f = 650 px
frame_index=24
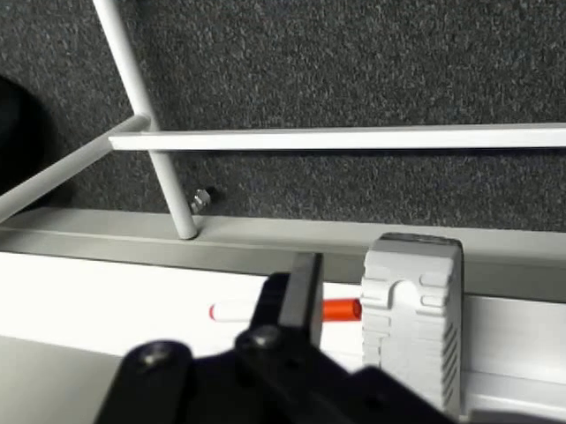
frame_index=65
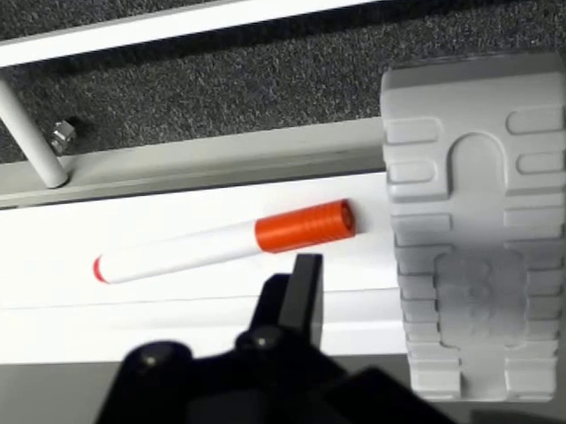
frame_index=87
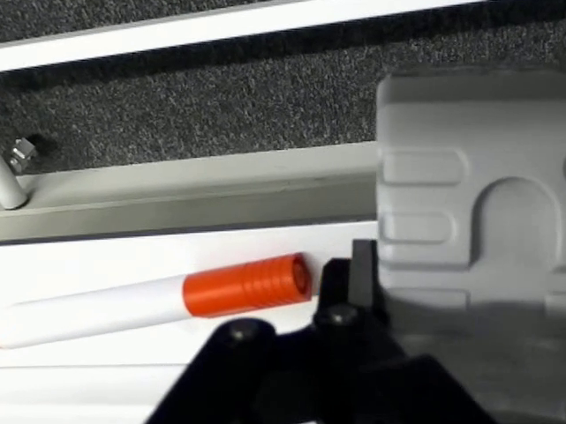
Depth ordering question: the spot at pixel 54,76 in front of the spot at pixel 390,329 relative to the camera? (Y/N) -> N
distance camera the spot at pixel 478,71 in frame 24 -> 1.07 m or so.
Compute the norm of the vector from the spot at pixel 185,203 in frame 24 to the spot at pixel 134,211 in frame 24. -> About 0.23 m, straight-line.
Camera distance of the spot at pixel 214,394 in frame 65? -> The depth is 0.11 m.
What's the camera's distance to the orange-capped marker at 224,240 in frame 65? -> It's 0.29 m away.
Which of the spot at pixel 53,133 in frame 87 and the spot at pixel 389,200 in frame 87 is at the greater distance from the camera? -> The spot at pixel 53,133 in frame 87 is further.
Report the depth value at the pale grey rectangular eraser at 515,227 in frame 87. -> The camera is 0.13 m from the pale grey rectangular eraser at 515,227 in frame 87.
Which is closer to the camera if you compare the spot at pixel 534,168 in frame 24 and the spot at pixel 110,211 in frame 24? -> It's the spot at pixel 534,168 in frame 24.
